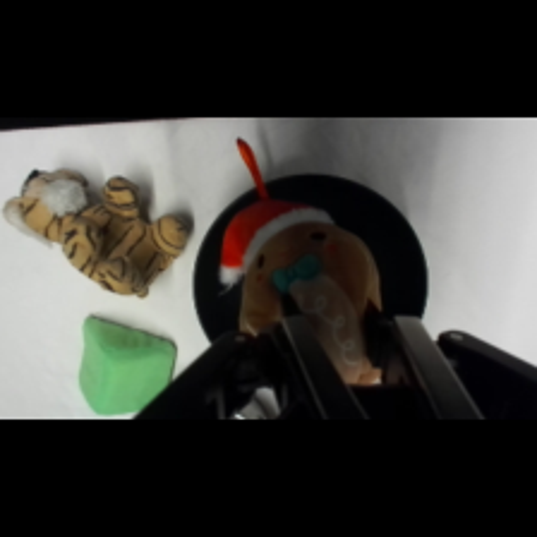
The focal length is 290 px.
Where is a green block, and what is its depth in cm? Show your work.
Position in the image: (123, 360)
Endpoints: (82, 363), (173, 369)
Size in pixels = sqrt((173 - 82)**2 + (369 - 363)**2) = 91 px
Real size ~ 8.8 cm
Depth = focal length * real size / size in pixels = 290 * 8.8 / 91 = 28.0 cm
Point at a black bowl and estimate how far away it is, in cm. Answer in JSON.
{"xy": [401, 233], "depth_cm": 20.9}
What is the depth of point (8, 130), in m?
0.261
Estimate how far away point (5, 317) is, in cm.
31.6
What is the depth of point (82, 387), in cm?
29.9
